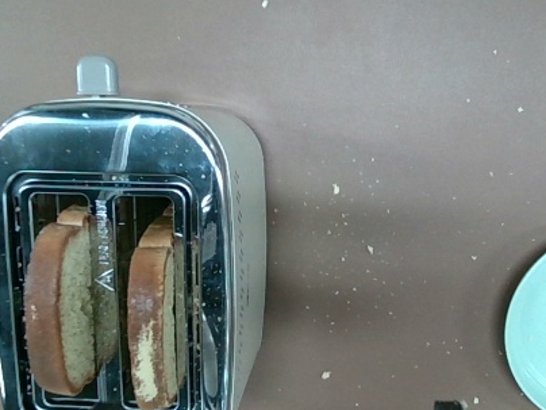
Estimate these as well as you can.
> real length of the bread slice @ (58,303), in m?
0.097 m
> need distance the toaster @ (100,150) to the bread slice @ (58,303)
(Unit: m)
0.090 m
